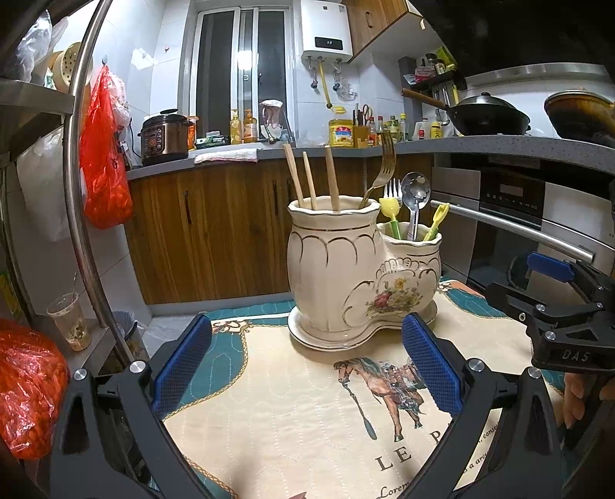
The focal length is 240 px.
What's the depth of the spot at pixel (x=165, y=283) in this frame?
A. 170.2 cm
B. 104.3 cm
B
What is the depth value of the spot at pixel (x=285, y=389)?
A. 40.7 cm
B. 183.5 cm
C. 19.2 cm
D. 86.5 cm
C
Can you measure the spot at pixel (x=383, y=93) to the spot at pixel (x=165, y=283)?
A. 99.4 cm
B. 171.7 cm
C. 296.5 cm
B
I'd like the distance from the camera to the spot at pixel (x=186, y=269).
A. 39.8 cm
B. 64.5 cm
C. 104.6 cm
C
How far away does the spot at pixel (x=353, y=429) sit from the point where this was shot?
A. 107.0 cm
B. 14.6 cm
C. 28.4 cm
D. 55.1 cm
B
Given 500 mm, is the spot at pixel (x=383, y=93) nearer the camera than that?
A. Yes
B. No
B
